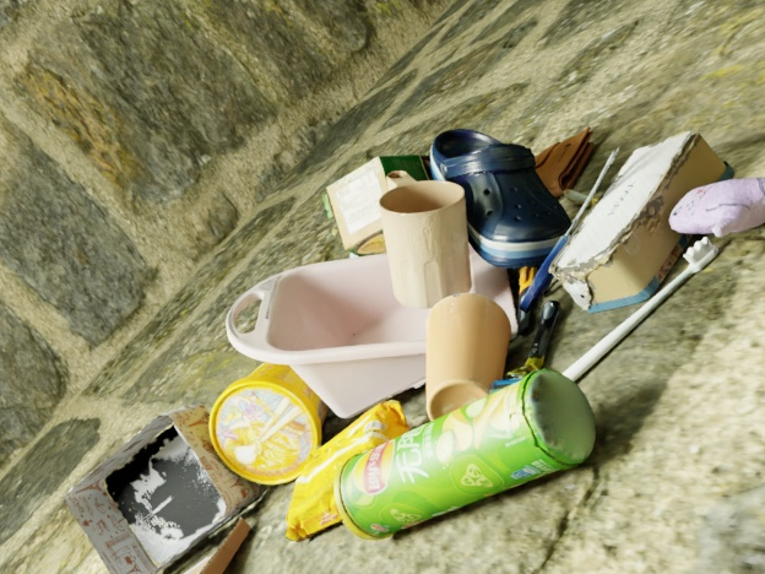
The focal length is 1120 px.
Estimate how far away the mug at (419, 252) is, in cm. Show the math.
Edge pixels: (425, 180), (425, 308)
True span parallel to the image plane ≈ 12.7 cm
Span in pixels = 308 - 180 = 128 px
Distance = focal length × true span / span in pixels = 1120 × 12.7 / 128 = 111.1 cm
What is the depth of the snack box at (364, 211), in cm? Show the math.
Edge pixels: (337, 180), (429, 179)
True span parallel to the image plane ≈ 10.2 cm
Span in pixels = √((429 - 337)² + (180 - 179)²) = 92 px
Distance = focal length × true span / span in pixels = 1120 × 10.2 / 92 = 124.2 cm
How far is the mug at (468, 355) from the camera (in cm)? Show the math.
Edge pixels: (461, 293), (461, 407)
True span parallel to the image plane ≈ 9.9 cm
Span in pixels = 407 - 293 = 114 px
Distance = focal length × true span / span in pixels = 1120 × 9.9 / 114 = 97.3 cm
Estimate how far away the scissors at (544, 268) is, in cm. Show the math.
Edge pixels: (618, 152), (518, 309)
True span parallel to the image plane ≈ 16.8 cm
Span in pixels = √((618 - 518)² + (309 - 152)²) = 186 px
Distance = focal length × true span / span in pixels = 1120 × 16.8 / 186 = 101.2 cm
